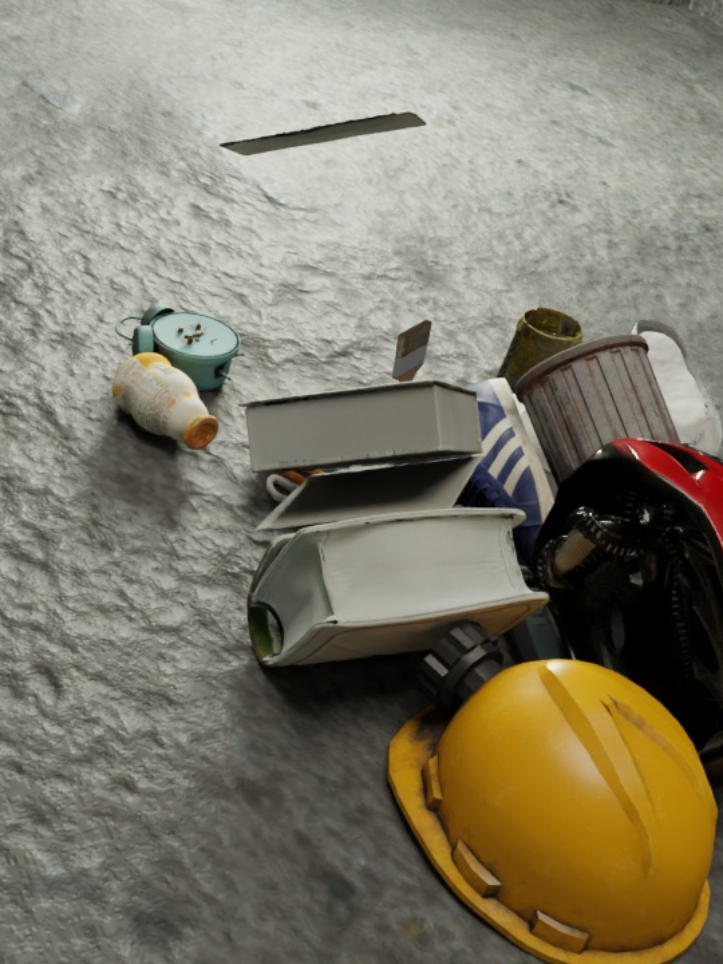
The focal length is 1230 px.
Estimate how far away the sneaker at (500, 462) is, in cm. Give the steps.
Edge pixels: (491, 379), (527, 567)
Physical size across the view ≈ 17.6 cm
Apparent size = √((527 - 491)² + (567 - 379)²) = 191 px
Depth = focal length × physical size / apparent size = 1230 × 17.6 / 191 = 113.3 cm
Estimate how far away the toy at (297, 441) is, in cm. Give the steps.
Edge pixels: (248, 441), (346, 435)
Physical size across the view ≈ 9.3 cm
Apparent size = √((346 - 248)² + (441 - 435)²) = 98 px
Depth = focal length × physical size / apparent size = 1230 × 9.3 / 98 = 116.7 cm
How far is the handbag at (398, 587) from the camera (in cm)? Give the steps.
Edge pixels: (249, 634), (548, 596)
Physical size across the view ≈ 23.1 cm
Apparent size = √((548 - 249)² + (634 - 596)²) = 301 px
Depth = focal length × physical size / apparent size = 1230 × 23.1 / 301 = 94.4 cm
